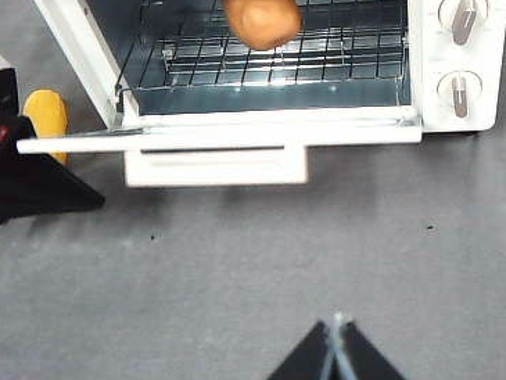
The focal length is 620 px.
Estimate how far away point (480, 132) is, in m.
0.597
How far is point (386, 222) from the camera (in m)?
0.543
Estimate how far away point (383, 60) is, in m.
0.620
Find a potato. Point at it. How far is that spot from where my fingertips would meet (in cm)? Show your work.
Where the fingertips would meet: pixel (338, 334), depth ≈ 13.4 cm
Potato: pixel (262, 14), depth ≈ 49.1 cm
Ahead = object depth - fingertip depth = 49.1 - 13.4 = 35.7 cm
Right of the fingertips ≈ -6.0 cm
Down from the fingertips ≈ -18.3 cm
Straight-line distance = √(ahead² + right² + down²) = √(35.7² + (-6.0)² + (-18.3)²) = 40.6 cm
